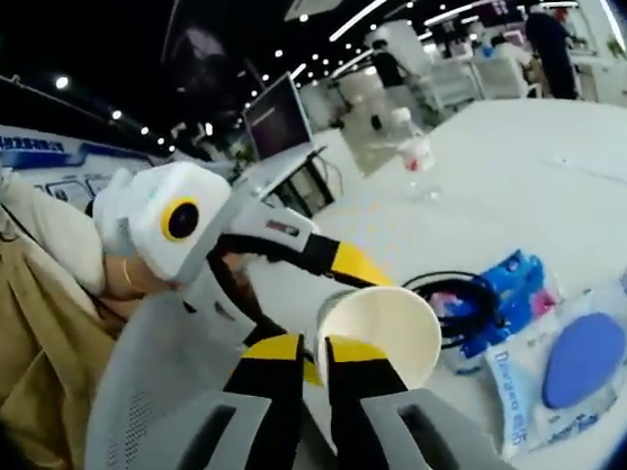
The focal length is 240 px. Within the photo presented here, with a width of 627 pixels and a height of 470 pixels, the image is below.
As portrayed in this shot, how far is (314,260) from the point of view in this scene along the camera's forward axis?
0.151 m

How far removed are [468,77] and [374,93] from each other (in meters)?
2.592

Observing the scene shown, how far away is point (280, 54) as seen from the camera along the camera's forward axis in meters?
3.630

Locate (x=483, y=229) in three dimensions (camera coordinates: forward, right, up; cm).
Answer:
(28.0, 24.4, 0.7)

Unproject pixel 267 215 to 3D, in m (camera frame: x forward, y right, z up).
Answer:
(0.166, -0.032, 0.014)

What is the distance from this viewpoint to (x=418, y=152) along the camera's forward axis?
37.1 centimetres

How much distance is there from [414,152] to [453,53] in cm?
337.4

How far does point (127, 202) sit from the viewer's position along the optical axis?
106 mm

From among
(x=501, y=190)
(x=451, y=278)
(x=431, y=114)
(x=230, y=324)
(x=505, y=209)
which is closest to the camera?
(x=230, y=324)

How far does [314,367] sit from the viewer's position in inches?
5.01

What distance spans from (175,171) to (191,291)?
82 millimetres

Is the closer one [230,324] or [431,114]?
[230,324]

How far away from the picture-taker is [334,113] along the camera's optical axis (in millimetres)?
4537

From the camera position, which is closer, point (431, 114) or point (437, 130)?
point (437, 130)

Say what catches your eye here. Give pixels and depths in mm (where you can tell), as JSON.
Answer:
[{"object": "blue packet", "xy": [511, 294], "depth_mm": 170}, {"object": "white bench", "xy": [534, 168]}, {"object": "bottle", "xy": [414, 146], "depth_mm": 370}]

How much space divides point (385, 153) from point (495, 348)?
3.564m

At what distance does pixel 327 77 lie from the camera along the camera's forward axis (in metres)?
4.288

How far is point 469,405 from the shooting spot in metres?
0.131
